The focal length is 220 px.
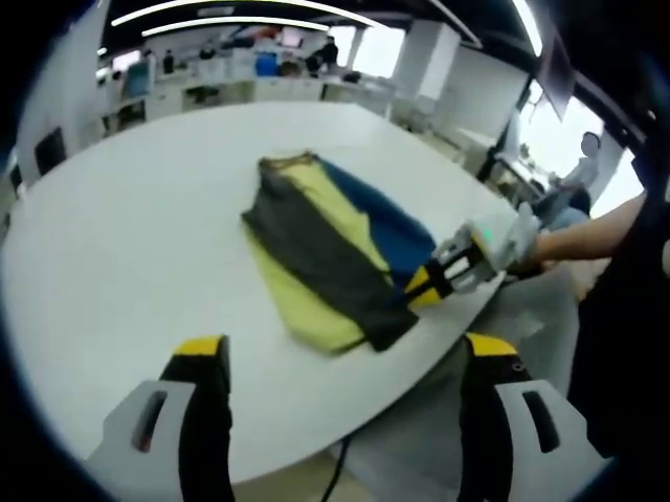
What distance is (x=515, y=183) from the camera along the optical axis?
1.692 meters

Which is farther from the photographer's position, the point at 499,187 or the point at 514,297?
the point at 499,187

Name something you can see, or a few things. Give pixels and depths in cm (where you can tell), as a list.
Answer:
- white table (126, 230)
- garment (333, 251): 32.9 cm

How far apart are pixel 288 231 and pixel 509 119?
106.7 cm

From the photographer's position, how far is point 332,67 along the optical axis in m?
2.841

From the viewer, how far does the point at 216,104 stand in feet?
9.918

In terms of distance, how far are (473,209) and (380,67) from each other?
206.91 inches

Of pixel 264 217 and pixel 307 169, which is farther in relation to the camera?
pixel 307 169

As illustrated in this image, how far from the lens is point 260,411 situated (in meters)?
0.169

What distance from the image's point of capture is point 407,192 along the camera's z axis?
53.2 centimetres

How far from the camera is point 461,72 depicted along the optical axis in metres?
3.248

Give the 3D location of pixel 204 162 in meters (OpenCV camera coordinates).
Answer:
(-0.333, -0.198, 0.435)

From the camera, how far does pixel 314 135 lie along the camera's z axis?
66.3 cm

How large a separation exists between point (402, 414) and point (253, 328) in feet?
0.670

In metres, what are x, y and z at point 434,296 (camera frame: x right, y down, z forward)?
(0.128, 0.072, 0.286)

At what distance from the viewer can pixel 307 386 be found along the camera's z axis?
7.96 inches

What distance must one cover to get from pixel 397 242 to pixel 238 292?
0.851 feet

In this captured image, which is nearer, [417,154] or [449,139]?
[417,154]
